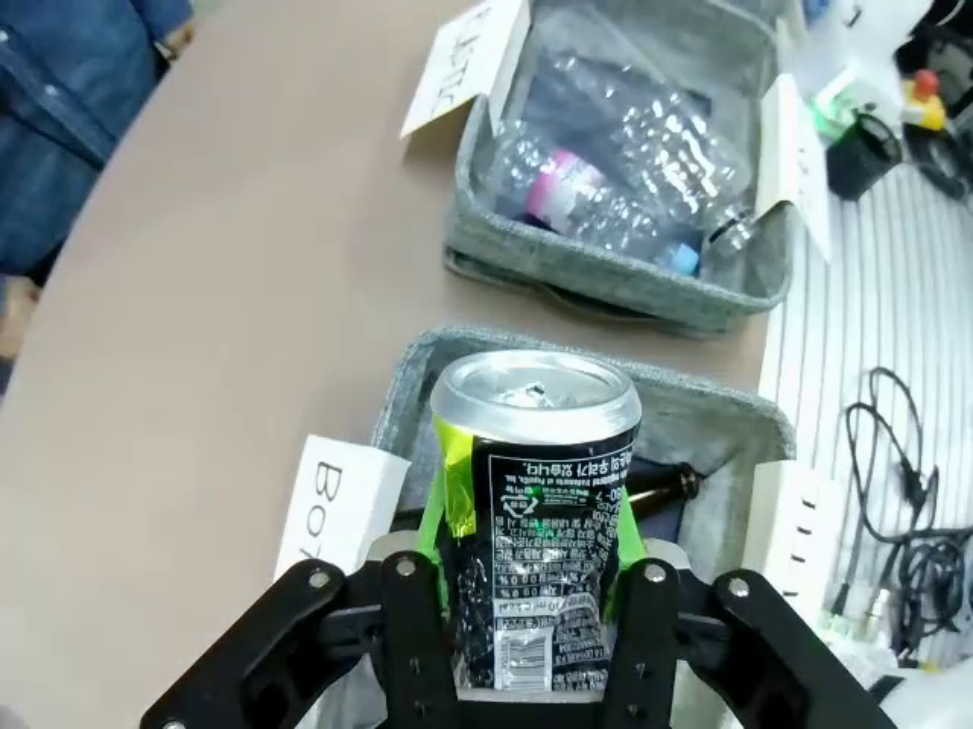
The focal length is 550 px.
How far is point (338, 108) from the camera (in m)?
0.422
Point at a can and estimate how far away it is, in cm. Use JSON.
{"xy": [535, 426], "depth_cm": 10.9}
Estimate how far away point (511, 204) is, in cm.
40.1
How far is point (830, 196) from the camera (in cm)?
60.2
